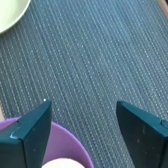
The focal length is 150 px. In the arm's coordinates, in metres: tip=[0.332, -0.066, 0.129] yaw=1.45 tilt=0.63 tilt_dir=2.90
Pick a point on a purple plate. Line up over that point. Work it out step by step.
Purple plate: pixel (64, 135)
Going straight down, the gripper lands at: (71, 118)
Gap right in the picture ≈ -0.011 m
Gap up in the picture ≈ -0.025 m
Picture right, in the arm's axes = (cos(yaw), sin(yaw)) = (cos(1.45), sin(1.45)) = (0.121, 0.993)
Picture up, in the arm's axes = (-sin(yaw), cos(yaw)) = (-0.993, 0.121)
Move = gap right · picture right + gap up · picture up = -0.011 · (0.121, 0.993) + (-0.025) · (-0.993, 0.121) = (0.023, -0.014) m
New position = tip + move = (0.332, -0.066) + (0.023, -0.014) = (0.355, -0.080) m
Length of the move = √(0.023² + (-0.014)²) = 0.027 m
Lined up before the move (within 0.02 m)? 0.027 ≥ 0.02, so no
